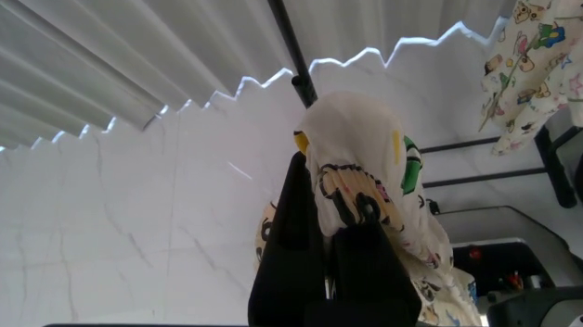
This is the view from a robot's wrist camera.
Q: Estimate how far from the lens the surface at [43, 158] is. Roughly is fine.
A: It's about 170 cm away.
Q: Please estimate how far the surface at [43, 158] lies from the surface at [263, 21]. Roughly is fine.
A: Close to 153 cm.
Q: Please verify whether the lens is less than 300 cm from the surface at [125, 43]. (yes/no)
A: yes
